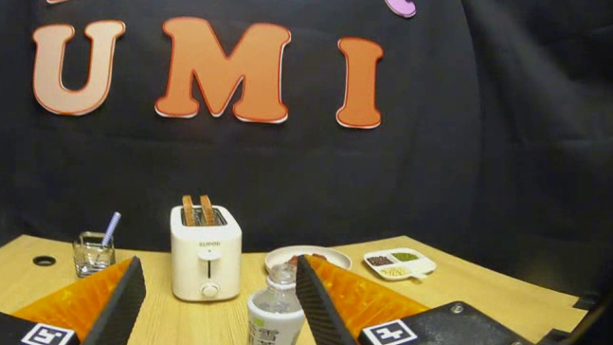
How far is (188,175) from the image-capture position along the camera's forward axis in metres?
0.727

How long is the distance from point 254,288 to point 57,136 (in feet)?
2.152

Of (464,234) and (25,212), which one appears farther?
(464,234)

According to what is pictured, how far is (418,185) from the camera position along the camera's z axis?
100.9 centimetres

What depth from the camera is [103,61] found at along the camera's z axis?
62.1 centimetres

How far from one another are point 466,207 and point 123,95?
1.245 metres

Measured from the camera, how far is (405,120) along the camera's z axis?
96.6 centimetres

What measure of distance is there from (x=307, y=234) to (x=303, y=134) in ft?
1.041

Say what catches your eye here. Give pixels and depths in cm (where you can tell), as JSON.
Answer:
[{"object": "round plate", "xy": [336, 259]}, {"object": "white toaster", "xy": [206, 250], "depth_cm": 44.9}, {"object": "divided snack tray", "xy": [400, 263], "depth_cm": 68.5}]

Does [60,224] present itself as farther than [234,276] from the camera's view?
Yes

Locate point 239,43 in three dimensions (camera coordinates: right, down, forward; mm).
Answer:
(-163, -387, 732)

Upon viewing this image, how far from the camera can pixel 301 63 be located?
803mm

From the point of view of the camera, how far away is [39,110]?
0.585m

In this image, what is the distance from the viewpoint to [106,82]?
2.075ft

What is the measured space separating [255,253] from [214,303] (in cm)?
33.9

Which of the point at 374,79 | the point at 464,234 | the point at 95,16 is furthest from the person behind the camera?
the point at 464,234

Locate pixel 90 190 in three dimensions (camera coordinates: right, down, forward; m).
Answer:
(-0.545, 0.070, 0.661)

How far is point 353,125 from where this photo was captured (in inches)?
34.82
